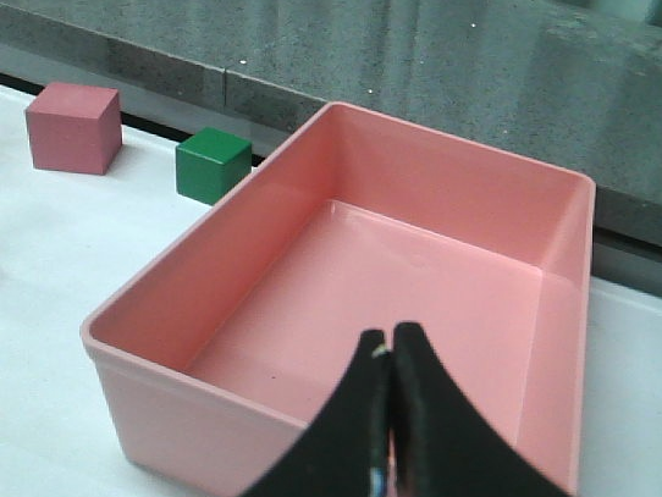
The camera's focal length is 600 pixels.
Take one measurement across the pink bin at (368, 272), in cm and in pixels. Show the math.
Actual span ≈ 27.2 cm
Edge pixels: (106, 301), (588, 301)
Span in the image = 588 − 106 = 482 px
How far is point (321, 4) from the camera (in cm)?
78.6
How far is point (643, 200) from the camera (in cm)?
50.5
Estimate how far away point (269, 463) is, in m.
0.284
